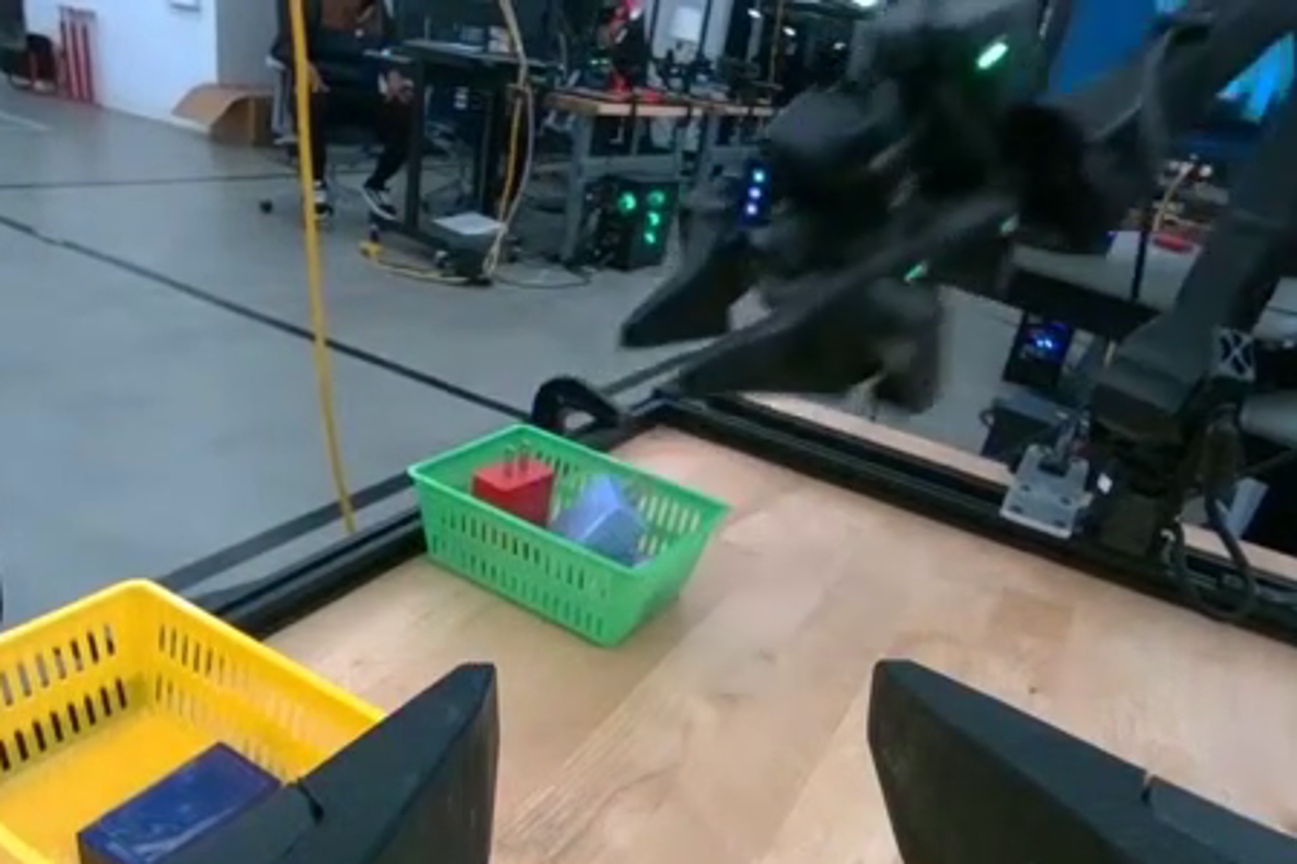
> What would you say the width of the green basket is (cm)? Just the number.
16.0
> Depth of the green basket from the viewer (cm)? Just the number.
47.9
